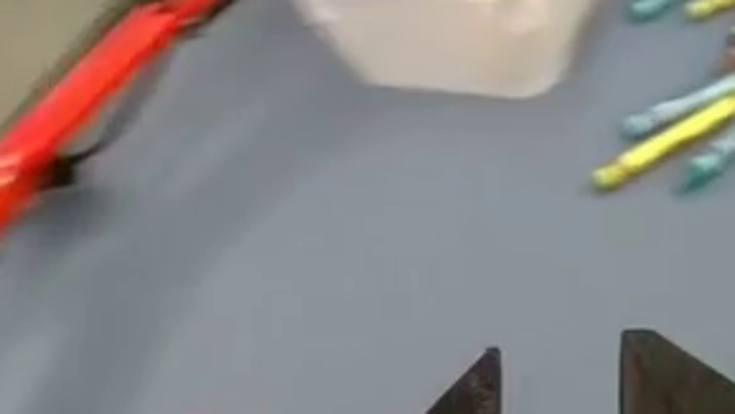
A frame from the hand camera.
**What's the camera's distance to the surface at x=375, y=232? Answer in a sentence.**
In camera coordinates, the surface at x=375, y=232 has a depth of 0.366 m.

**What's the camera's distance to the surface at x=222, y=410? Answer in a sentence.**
In camera coordinates, the surface at x=222, y=410 has a depth of 0.339 m.

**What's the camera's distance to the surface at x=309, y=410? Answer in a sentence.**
In camera coordinates, the surface at x=309, y=410 has a depth of 0.323 m.

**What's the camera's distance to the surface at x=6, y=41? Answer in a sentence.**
In camera coordinates, the surface at x=6, y=41 has a depth of 2.612 m.

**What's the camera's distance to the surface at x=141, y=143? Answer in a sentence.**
In camera coordinates, the surface at x=141, y=143 has a depth of 0.468 m.

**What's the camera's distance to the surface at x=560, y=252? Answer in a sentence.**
In camera coordinates, the surface at x=560, y=252 has a depth of 0.323 m.

